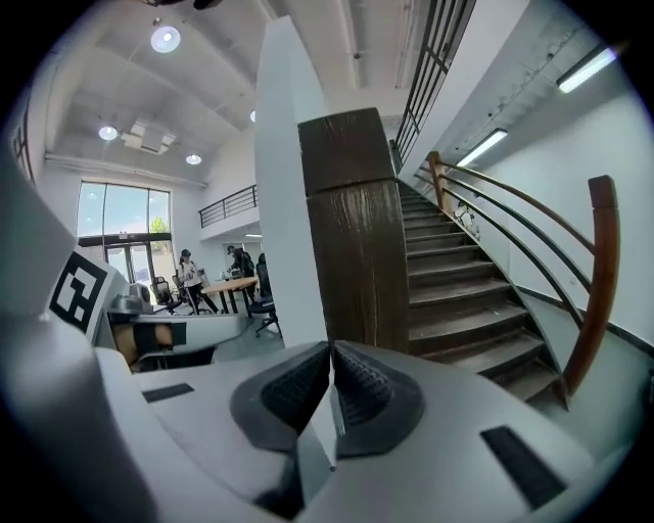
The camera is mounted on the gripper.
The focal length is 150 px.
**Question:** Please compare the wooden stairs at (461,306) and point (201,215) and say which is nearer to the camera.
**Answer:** That's the wooden stairs at (461,306).

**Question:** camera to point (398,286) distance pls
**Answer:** 0.205 m or so.

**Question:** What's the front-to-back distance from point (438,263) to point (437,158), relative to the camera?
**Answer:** Roughly 0.485 m farther from the camera.

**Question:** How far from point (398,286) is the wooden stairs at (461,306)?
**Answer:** 1.194 m

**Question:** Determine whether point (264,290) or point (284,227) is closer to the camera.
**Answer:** Looks like point (284,227).

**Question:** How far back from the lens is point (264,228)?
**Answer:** I'd say 0.242 m.

